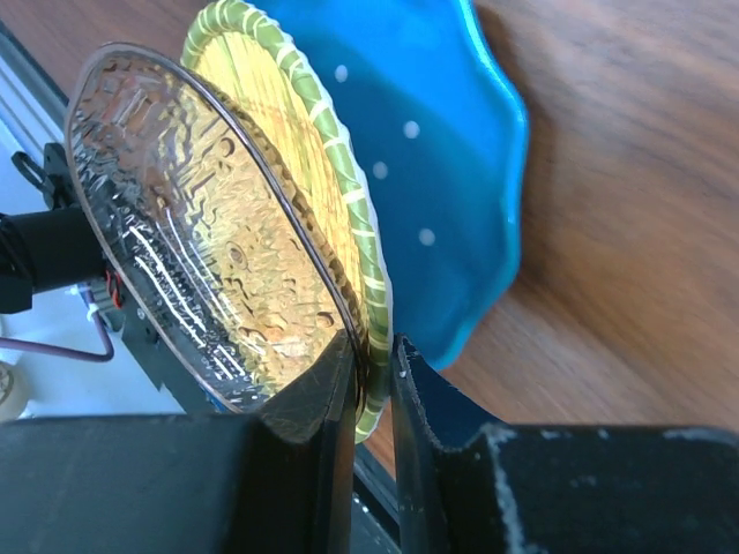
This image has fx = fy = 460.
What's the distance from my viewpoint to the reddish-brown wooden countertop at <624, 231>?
15.8 cm
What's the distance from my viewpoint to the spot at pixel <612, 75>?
14.7 cm
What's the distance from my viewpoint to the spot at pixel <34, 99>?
40.8 cm
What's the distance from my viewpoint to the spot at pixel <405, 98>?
17.9 cm
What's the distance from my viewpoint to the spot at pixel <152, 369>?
40.3 cm
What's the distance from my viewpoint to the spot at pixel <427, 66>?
16.8 cm
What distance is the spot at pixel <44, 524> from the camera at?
2.9 cm
